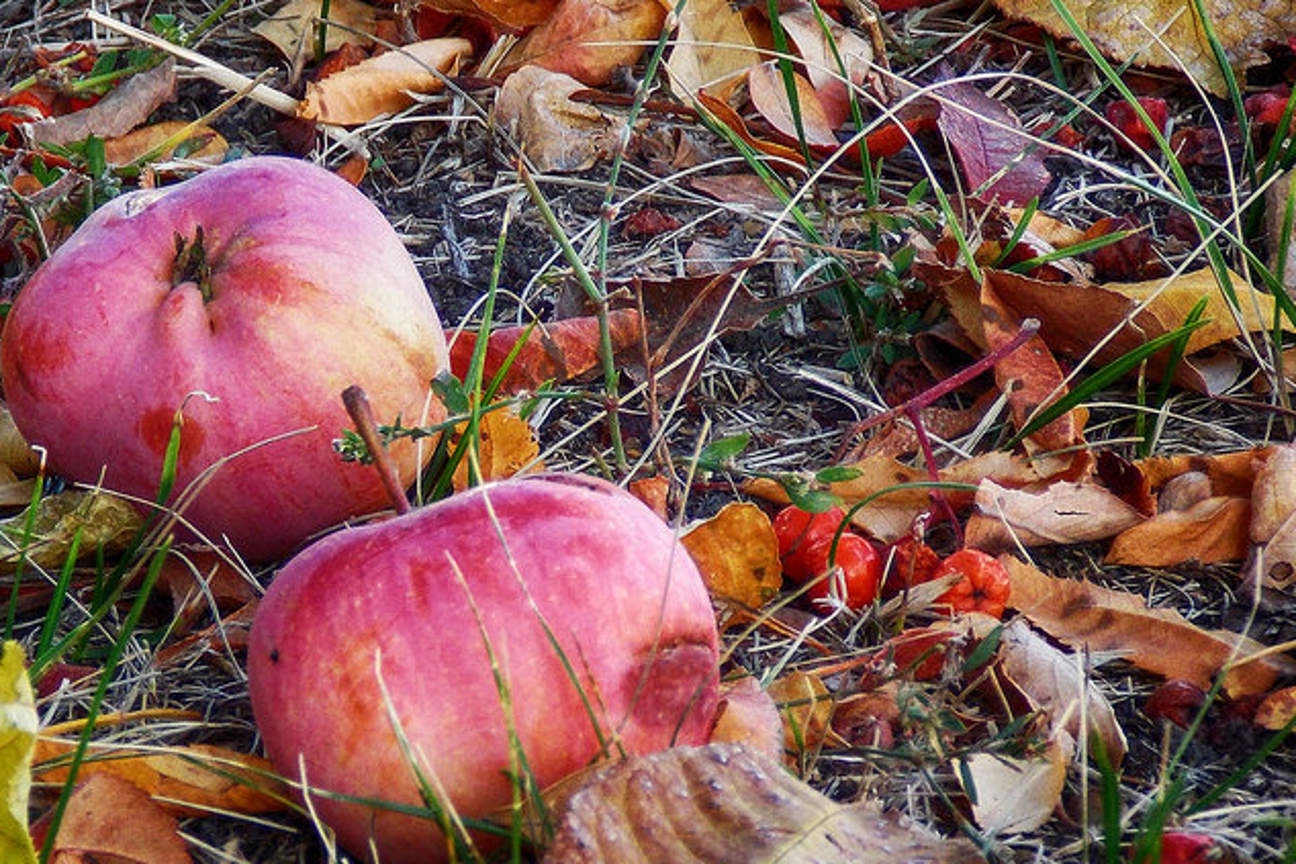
The red apple at (477,654) and the spot at (622,370) differ in depth, and the closer of them is the red apple at (477,654).
Straight-line distance, the spot at (1262,411) to the red apple at (477,654): 15.4 cm.
The segment joining the spot at (622,370) and the spot at (156,707) has a length of 9.9 cm.
The depth at the spot at (156,707) is 37.6 cm.
The z-distance from the camera to the spot at (1262,411) is 41.4 cm.
The camera sees the spot at (1133,546) at a depth of 39.0 cm.
